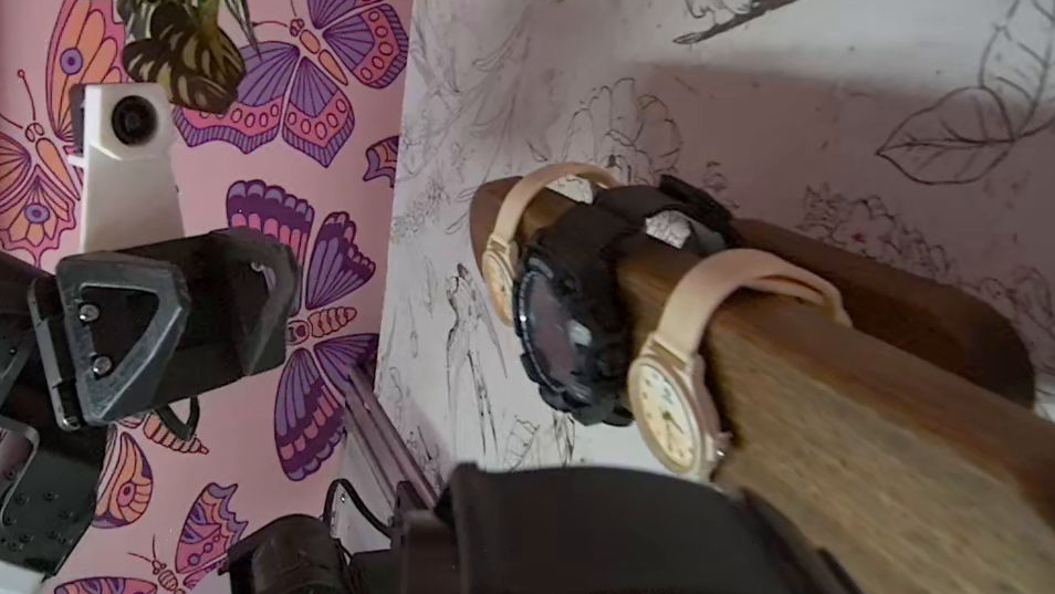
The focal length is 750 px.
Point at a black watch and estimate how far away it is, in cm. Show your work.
Position in the image: (565, 300)
Edge pixels: (541, 395), (672, 176)
Span in pixels = √((672 − 541)² + (395 − 176)²) = 255 px
True span ≈ 8.1 cm
Depth = focal length × true span ÷ span in pixels = 750 × 8.1 ÷ 255 = 23.8 cm
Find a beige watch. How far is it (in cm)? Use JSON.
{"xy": [668, 387], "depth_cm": 19.5}
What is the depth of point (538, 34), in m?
0.461
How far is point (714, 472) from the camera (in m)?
0.194
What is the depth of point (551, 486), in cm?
9.0
